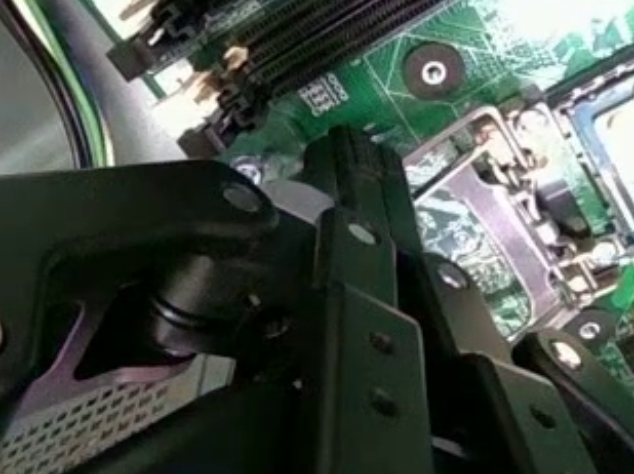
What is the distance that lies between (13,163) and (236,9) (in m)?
0.070

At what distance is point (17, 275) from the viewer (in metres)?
0.081

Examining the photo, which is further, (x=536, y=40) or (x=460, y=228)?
(x=460, y=228)

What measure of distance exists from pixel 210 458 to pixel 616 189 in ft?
0.390

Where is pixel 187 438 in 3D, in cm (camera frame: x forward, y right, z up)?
(7.7, -1.2, -1.9)

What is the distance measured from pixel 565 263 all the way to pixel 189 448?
0.124 metres

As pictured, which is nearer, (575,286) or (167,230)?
(167,230)

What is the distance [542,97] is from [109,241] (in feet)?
0.330

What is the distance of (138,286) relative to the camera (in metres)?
0.110

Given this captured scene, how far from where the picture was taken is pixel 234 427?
3.18 inches

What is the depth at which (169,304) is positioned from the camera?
0.110 metres

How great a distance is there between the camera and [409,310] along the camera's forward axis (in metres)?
0.120

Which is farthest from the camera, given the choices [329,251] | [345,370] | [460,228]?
[460,228]

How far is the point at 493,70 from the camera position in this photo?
6.28 inches

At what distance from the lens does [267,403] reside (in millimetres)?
86

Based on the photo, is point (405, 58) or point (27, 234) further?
point (405, 58)

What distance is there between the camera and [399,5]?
0.487 ft

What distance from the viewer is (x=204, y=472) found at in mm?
74

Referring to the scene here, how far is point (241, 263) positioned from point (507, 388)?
38mm

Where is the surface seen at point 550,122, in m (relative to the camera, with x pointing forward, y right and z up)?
(0.162, 0.046, 0.023)

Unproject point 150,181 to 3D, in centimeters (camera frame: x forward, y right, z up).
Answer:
(10.7, -2.2, 0.7)

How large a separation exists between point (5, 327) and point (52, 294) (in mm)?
15

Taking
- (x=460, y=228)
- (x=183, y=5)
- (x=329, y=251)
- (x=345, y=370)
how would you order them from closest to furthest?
(x=345, y=370)
(x=329, y=251)
(x=183, y=5)
(x=460, y=228)
